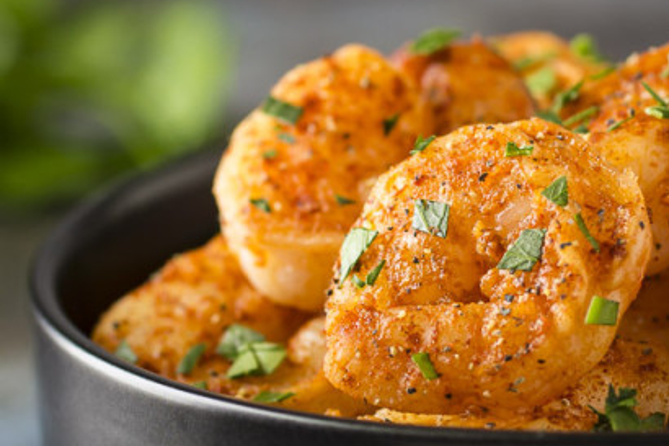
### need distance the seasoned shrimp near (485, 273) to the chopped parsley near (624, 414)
1.0 inches

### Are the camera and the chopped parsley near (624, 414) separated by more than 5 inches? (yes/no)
yes

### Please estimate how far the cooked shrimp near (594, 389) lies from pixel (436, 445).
1.3 inches

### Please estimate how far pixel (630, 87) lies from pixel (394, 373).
2.7 inches

